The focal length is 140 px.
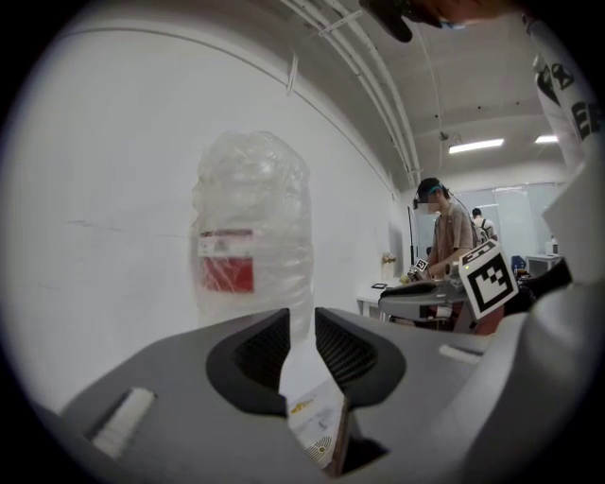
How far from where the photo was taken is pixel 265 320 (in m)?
0.080

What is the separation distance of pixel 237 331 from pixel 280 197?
0.205 m

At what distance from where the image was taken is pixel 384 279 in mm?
1500

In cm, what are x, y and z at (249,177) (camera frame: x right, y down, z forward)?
(-8.6, -9.8, 20.2)

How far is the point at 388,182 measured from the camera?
221.3 centimetres

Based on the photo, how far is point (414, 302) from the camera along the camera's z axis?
0.154 metres

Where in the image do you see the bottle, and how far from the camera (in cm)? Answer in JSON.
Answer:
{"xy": [250, 236], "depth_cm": 20.4}

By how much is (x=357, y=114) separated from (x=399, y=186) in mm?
2512

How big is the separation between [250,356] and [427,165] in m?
4.640

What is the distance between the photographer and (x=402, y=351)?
0.044 metres

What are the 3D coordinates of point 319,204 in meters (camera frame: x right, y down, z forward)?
(0.075, -0.187, 0.726)

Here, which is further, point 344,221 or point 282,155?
point 344,221

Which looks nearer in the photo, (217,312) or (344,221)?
(217,312)

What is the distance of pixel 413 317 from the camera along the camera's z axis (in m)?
0.152

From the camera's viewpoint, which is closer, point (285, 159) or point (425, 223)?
point (285, 159)

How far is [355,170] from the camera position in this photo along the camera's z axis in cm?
114.0

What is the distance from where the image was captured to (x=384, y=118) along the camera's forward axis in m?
1.278

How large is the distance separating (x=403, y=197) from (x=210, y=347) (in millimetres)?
4285
